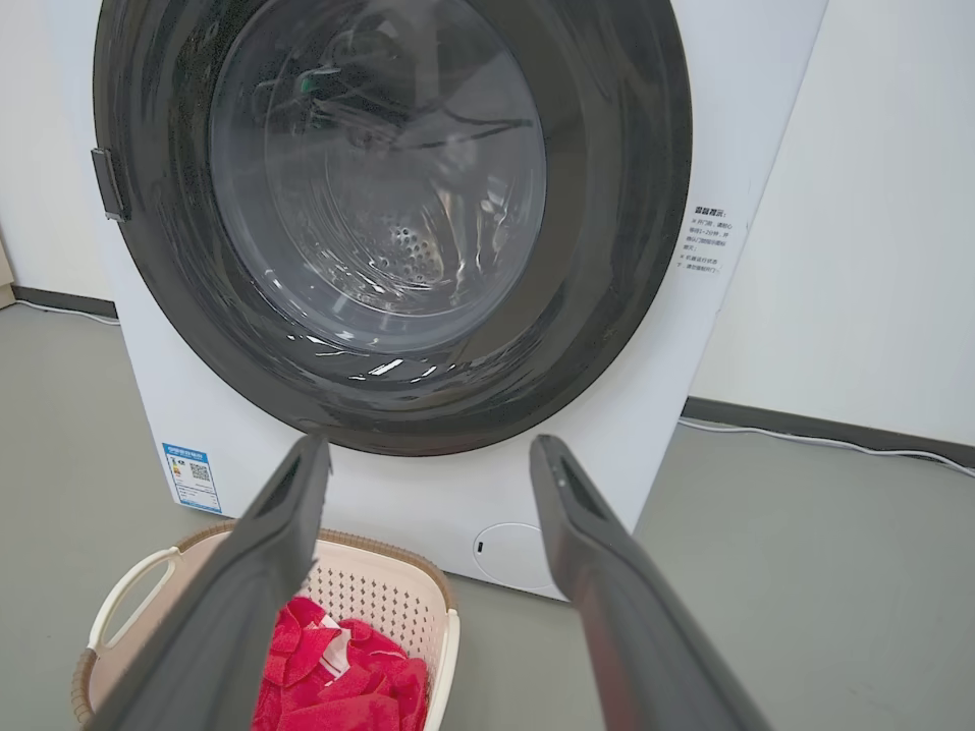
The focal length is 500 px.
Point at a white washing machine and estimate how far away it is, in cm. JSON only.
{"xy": [387, 301], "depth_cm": 44.7}
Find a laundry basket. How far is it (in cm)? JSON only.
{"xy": [378, 584], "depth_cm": 50.3}
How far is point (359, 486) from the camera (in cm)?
56.2
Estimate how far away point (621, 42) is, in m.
0.278
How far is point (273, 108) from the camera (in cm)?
39.7
